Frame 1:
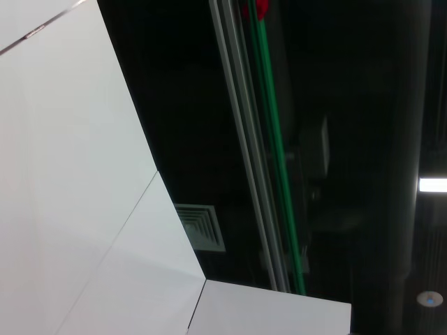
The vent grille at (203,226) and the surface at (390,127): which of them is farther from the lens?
The vent grille at (203,226) is the farther one.
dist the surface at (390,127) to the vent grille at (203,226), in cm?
About 161 cm, straight-line.
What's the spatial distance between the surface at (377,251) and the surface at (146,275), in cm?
Best guess: 277 cm.
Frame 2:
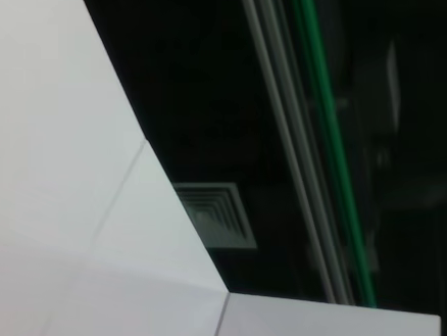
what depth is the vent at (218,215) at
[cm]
Depth: 344 cm.
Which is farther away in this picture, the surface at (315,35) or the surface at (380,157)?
The surface at (380,157) lies farther out.
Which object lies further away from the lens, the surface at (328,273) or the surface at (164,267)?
The surface at (328,273) is further.
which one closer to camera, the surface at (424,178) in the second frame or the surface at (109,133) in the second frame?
The nearer one is the surface at (109,133) in the second frame.
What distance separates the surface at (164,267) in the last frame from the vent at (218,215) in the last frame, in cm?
Just about 245 cm.
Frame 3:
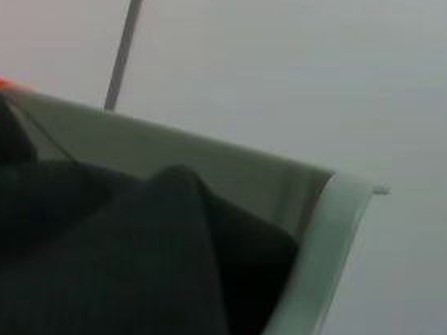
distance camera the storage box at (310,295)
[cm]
About 20 cm.
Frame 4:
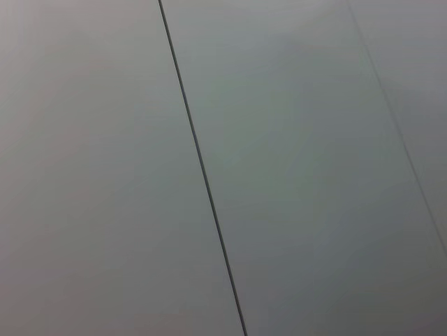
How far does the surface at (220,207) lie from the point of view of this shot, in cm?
It's roughly 67 cm from the lens.
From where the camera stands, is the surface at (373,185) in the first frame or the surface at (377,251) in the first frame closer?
Looks like the surface at (373,185) in the first frame.
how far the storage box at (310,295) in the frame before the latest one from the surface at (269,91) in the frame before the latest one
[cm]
Roughly 29 cm in a straight line.
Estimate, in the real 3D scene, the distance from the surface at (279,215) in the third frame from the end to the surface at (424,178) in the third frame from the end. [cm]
Looks like 76 cm.
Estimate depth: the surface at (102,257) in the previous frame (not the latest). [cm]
I'd say 14 cm.
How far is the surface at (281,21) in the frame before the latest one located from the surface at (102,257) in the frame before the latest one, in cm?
About 35 cm apart.
